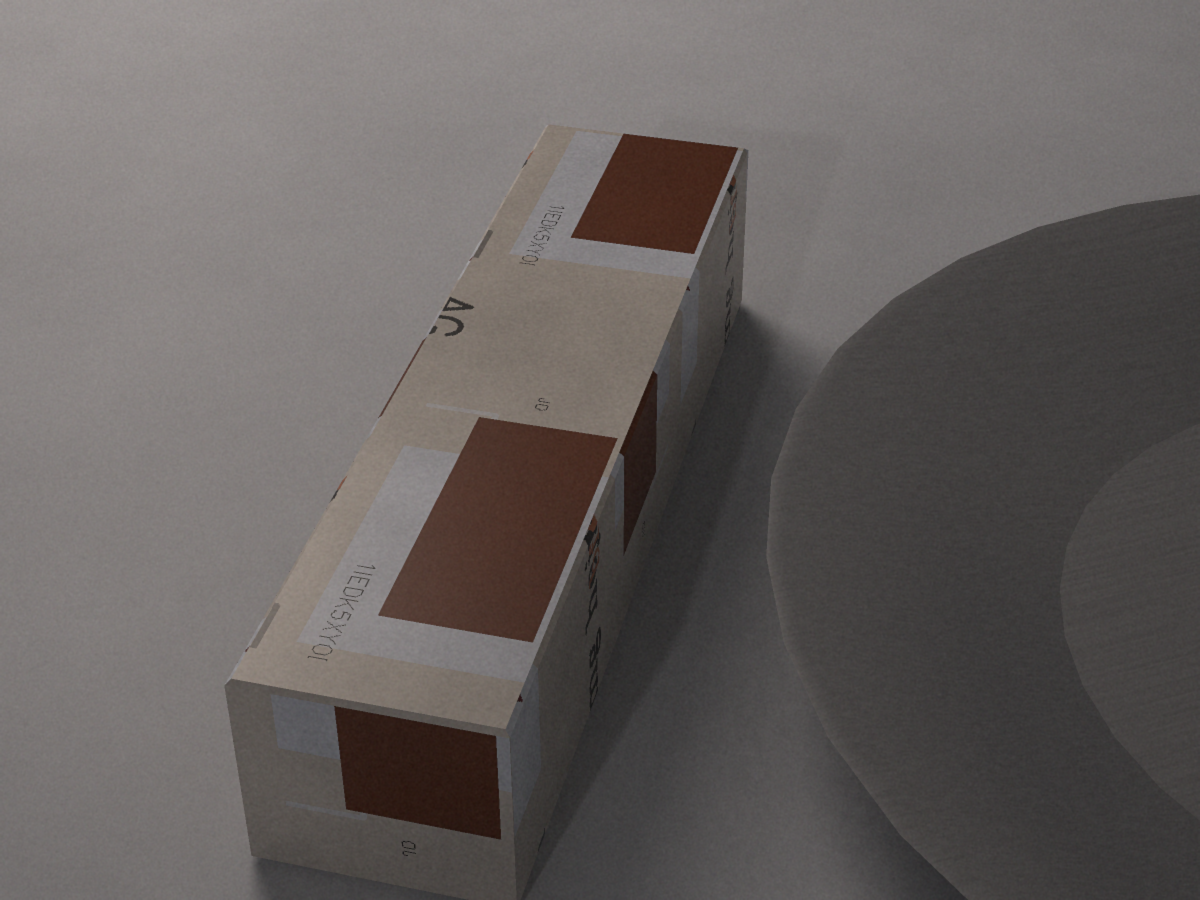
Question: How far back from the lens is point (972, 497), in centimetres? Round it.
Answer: Around 36 centimetres.

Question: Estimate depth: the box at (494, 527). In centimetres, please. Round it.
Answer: Around 31 centimetres.

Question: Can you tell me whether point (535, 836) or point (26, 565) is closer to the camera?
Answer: Point (535, 836).

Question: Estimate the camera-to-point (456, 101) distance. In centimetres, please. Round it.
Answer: Around 50 centimetres.

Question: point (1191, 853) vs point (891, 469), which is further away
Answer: Point (891, 469).

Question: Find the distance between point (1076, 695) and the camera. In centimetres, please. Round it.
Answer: Around 33 centimetres.

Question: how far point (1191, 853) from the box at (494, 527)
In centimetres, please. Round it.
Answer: Around 11 centimetres.

